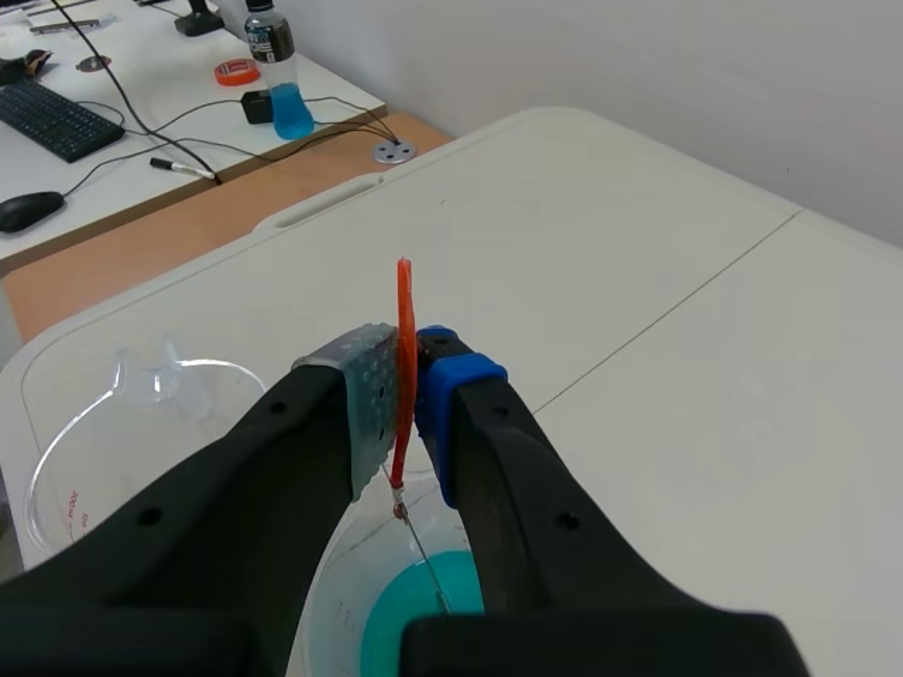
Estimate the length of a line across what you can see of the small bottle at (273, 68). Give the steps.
Real size ~ 5.8 cm
Opposite edges: (261, 72), (296, 63)
Apparent size = sqrt((296 - 261)**2 + (72 - 63)**2) = 36 px
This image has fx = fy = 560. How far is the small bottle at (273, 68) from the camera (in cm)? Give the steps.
Distance from the camera = focal length * real size / apparent size = 560 * 5.8 / 36 = 90.2 cm
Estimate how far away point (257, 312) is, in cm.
39.2
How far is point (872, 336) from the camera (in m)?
0.36
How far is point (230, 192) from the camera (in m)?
0.87
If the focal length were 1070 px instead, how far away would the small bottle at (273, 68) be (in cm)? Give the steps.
Distance from the camera = focal length * real size / apparent size = 1070 * 5.8 / 36 = 172.4 cm
